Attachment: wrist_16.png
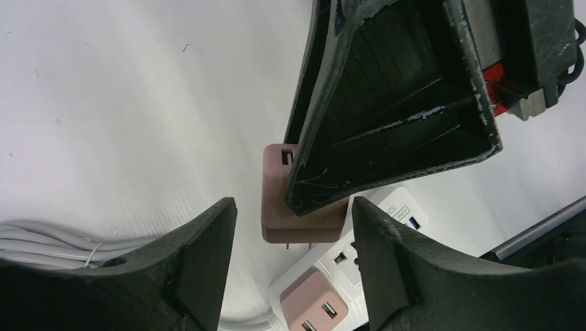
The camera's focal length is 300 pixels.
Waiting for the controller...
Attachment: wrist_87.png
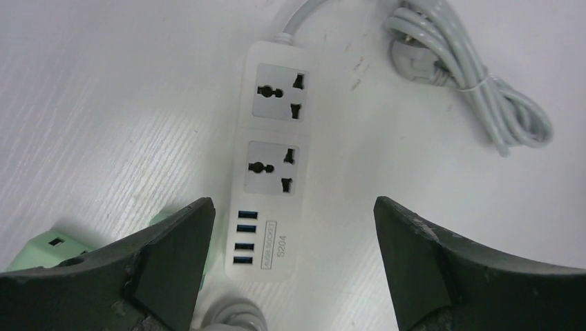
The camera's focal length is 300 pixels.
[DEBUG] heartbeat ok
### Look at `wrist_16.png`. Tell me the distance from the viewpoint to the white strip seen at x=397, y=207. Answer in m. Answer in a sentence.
From the lens, the white strip seen at x=397, y=207 is about 0.27 m away.

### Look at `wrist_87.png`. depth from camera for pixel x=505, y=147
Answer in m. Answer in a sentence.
From the look of it, pixel x=505, y=147 is 0.25 m from the camera.

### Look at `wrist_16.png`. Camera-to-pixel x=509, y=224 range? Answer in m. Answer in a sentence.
The distance between the camera and pixel x=509, y=224 comes out to 0.32 m.

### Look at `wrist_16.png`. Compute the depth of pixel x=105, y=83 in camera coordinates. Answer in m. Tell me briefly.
Pixel x=105, y=83 lies at roughly 0.26 m from the camera.

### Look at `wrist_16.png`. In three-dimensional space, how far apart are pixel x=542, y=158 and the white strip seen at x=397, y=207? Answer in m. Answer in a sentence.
Pixel x=542, y=158 and the white strip seen at x=397, y=207 are 0.21 m apart.

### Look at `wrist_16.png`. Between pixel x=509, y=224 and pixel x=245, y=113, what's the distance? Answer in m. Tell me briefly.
The distance from pixel x=509, y=224 to pixel x=245, y=113 is 0.31 m.

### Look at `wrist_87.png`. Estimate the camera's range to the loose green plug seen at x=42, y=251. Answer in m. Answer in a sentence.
The loose green plug seen at x=42, y=251 lies at roughly 0.18 m from the camera.

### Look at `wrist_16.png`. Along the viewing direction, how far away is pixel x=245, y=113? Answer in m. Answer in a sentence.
Relative to the camera, pixel x=245, y=113 sits at a depth of 0.28 m.

